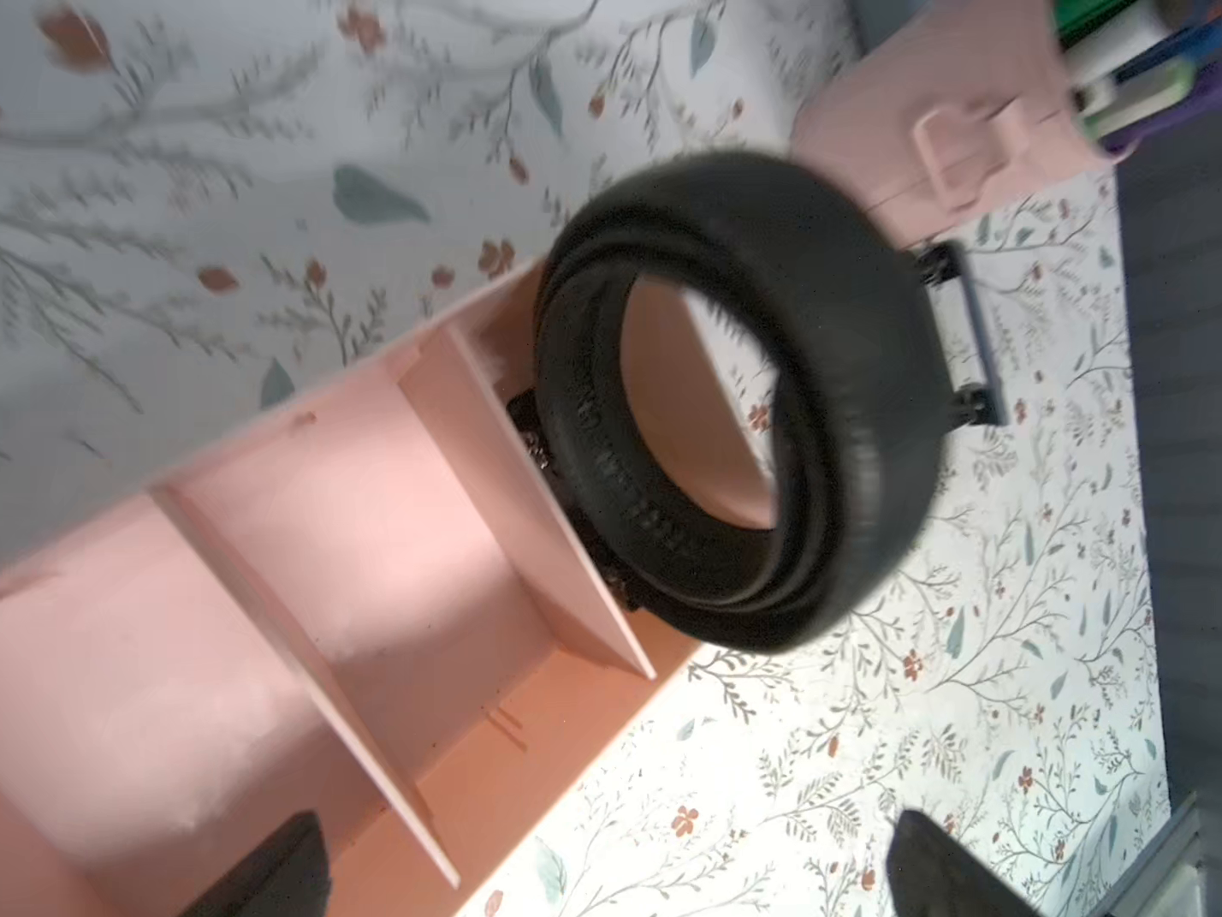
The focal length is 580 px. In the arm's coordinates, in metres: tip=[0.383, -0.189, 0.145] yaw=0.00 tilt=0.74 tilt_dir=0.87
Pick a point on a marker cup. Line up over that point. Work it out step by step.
Marker cup: pixel (940, 116)
Going straight down, the gripper lands at: (422, 690)
Offset right in the picture: about 0.190 m
Offset up in the picture: about 0.218 m
Picture right, in the arm's axes = (cos(yaw), sin(yaw)) = (cos(0.00), sin(0.00)) = (1.000, 0.000)
Picture up, in the arm's axes = (-sin(yaw), cos(yaw)) = (0.000, 1.000)
Move = offset right * picture right + offset up * picture up = 0.190 * (1.000, 0.000) + 0.218 * (0.000, 1.000) = (0.190, 0.218) m
Target = tip + move = (0.383, -0.189) + (0.190, 0.218) = (0.573, 0.029) m
Distance to move = sqrt(0.190^2 + 0.218^2) = 0.289 m
Lined up already (within 0.02 m)? 0.289 >= 0.02, so no
